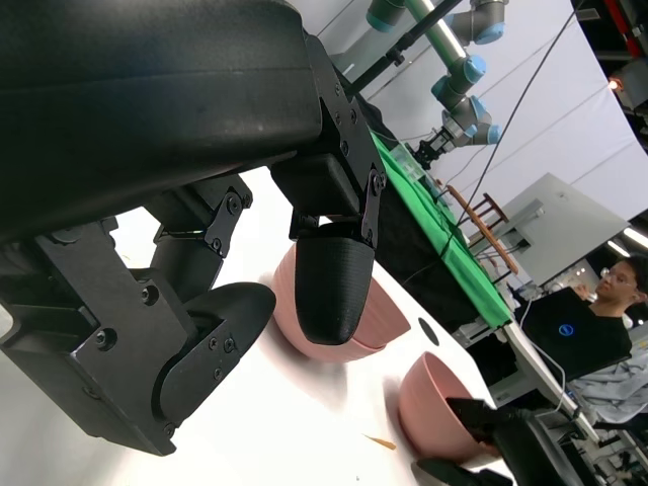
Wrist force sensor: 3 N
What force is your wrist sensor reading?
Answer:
My wrist force sensor reads 3 N.
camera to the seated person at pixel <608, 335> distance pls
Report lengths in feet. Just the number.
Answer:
5.0
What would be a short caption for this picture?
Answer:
Robot grippers with pink bowls
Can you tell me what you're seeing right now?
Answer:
I see black gripper fingers close to a pink bowl on a white table, with a second pink bowl by another black gripper, and a robot arm and a person with a laptop in the background.
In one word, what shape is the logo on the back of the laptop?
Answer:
Circle
